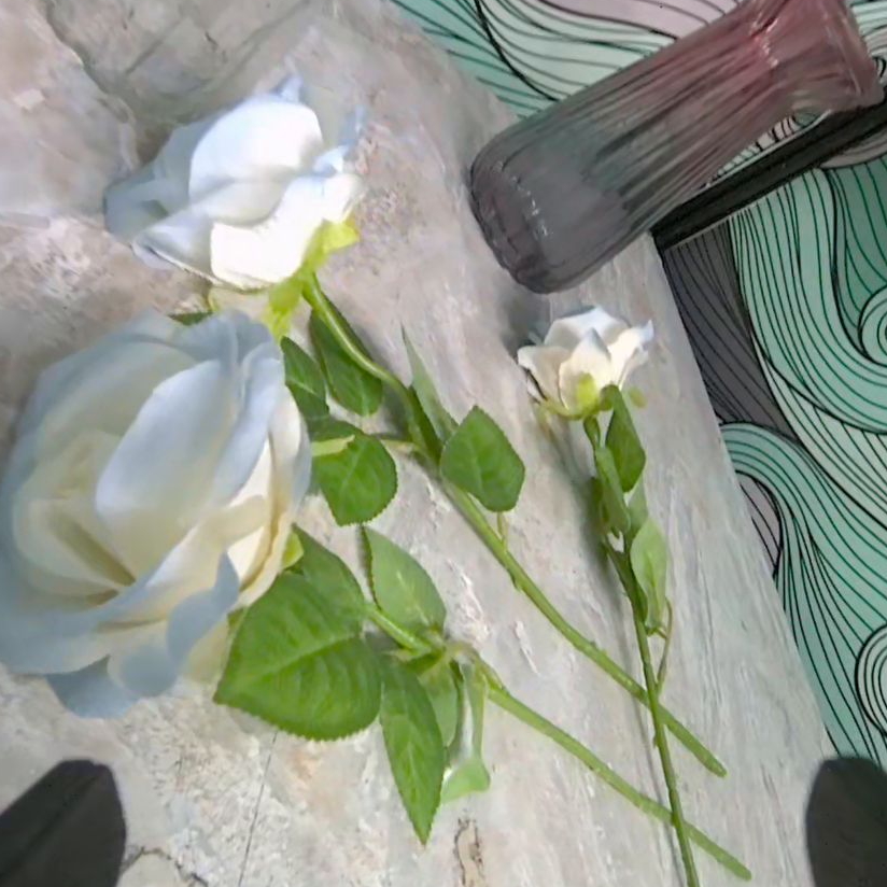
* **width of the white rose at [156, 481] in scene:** 65 mm.
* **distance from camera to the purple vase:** 420 mm.
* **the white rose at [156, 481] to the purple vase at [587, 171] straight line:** 333 mm.
